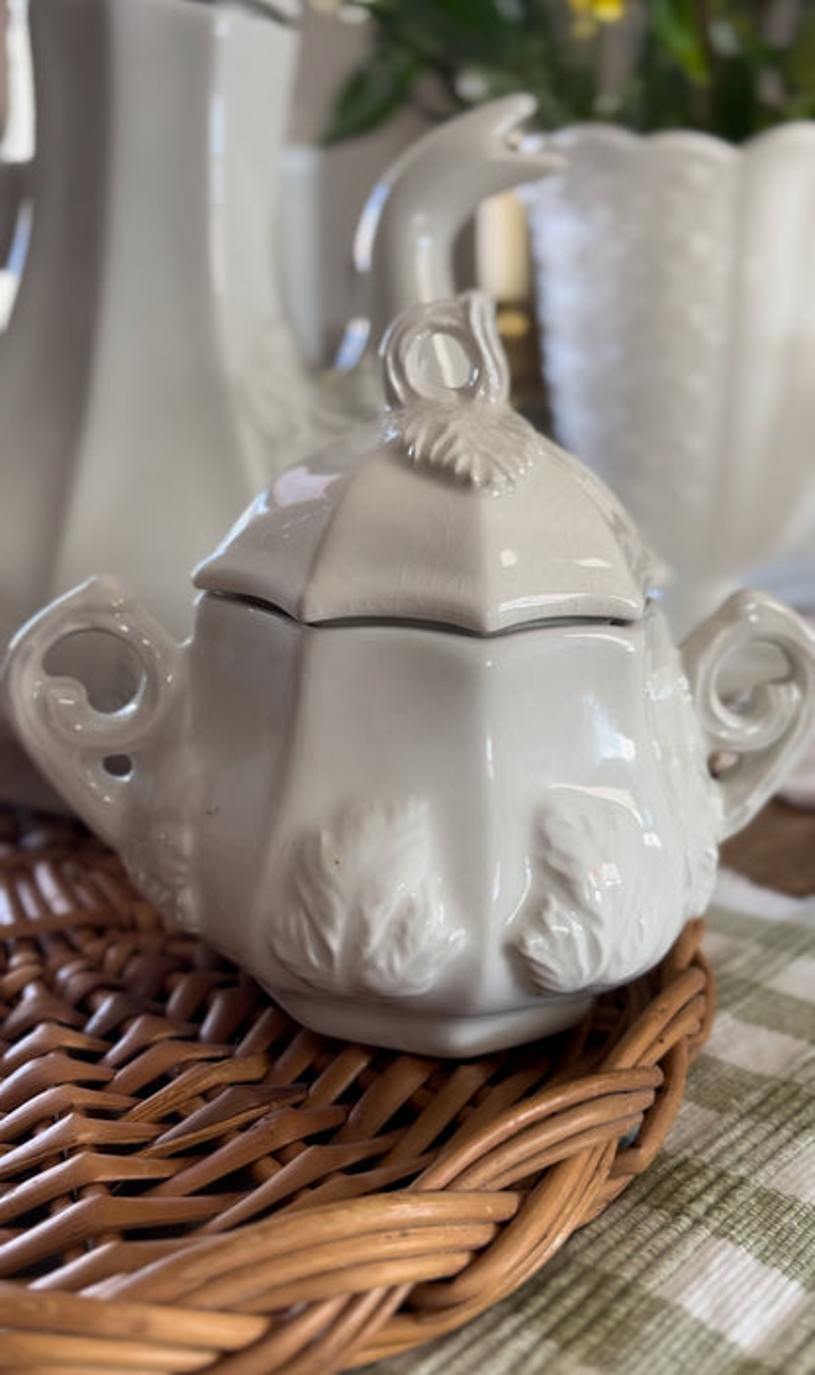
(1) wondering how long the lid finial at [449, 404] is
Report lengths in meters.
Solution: Roughly 0.046 meters at its longest.
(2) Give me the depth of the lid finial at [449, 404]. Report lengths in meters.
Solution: I'd say 0.482 meters.
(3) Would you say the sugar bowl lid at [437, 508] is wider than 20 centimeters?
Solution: No.
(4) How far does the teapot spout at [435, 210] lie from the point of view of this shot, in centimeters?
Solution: Close to 59.3 centimeters.
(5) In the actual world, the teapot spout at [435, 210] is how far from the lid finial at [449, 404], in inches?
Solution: About 5.2 inches.
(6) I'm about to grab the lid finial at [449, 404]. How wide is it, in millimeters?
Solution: Probably around 29 millimeters.
